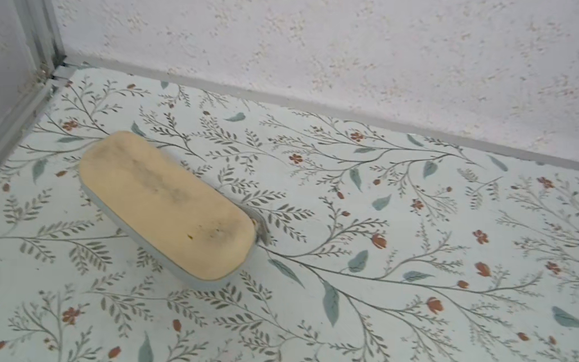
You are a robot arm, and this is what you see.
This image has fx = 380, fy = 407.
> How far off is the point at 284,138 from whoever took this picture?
Around 0.464 m.
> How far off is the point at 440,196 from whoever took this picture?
Around 0.449 m.
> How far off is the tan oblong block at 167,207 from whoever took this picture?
Around 0.313 m.
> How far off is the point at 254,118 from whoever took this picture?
Around 0.476 m.
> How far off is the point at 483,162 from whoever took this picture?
Around 0.504 m.
